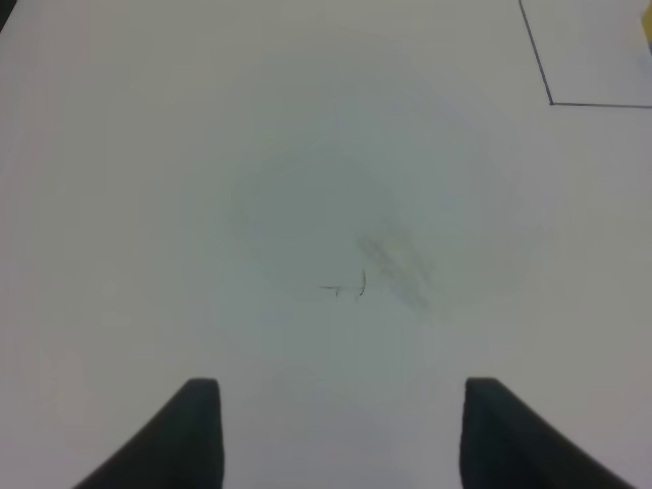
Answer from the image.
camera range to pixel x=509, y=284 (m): 0.417
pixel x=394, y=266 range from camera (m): 0.421
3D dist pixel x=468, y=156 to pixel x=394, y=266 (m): 0.122
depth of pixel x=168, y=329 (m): 0.389
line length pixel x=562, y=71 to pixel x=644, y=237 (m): 0.181
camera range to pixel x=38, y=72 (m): 0.523
